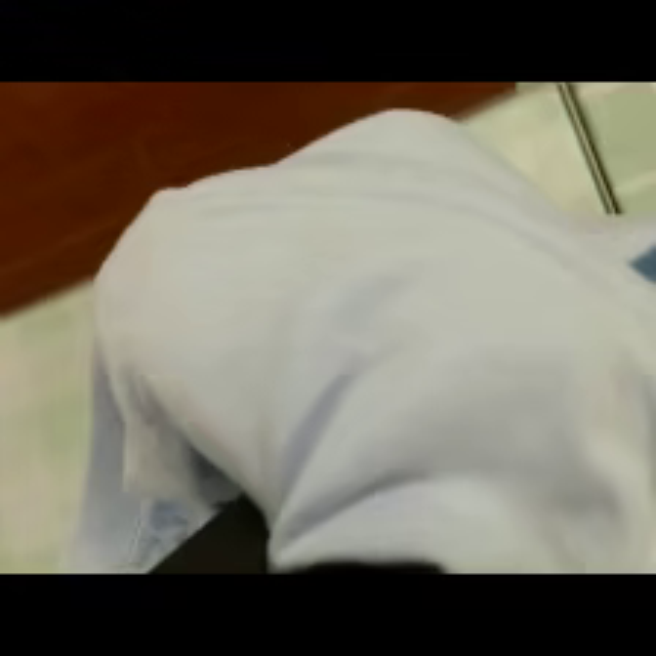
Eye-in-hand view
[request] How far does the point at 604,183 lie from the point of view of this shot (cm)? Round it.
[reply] 37 centimeters
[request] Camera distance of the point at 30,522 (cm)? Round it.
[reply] 42 centimeters
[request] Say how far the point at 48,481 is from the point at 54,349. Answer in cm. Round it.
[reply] 8 centimeters
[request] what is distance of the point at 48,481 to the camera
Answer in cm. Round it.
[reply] 42 centimeters
